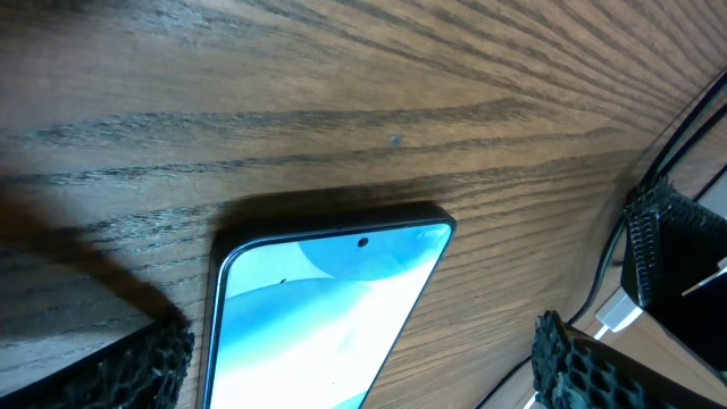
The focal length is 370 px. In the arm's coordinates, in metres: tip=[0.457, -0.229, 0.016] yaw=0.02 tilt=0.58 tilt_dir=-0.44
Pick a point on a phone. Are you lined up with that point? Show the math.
Phone: at (322, 277)
Where the gripper would land: (330, 287)
Gap right in the image ≈ -0.002 m
Gap up in the image ≈ 0.006 m
Image right, in the arm's axes = (cos(yaw), sin(yaw)) = (cos(0.02), sin(0.02)) = (1.000, 0.020)
Image up, in the arm's axes = (-sin(yaw), cos(yaw)) = (-0.020, 1.000)
Move = gap right × image right + gap up × image up = -0.002 × (1.000, 0.020) + 0.006 × (-0.020, 1.000) = (-0.002, 0.006) m
New position = tip + move = (0.457, -0.229) + (-0.002, 0.006) = (0.455, -0.223) m
Length of the move = √((-0.002)² + 0.006²) = 0.006 m
Lined up (within 0.02 m)? 0.006 < 0.02, so yes
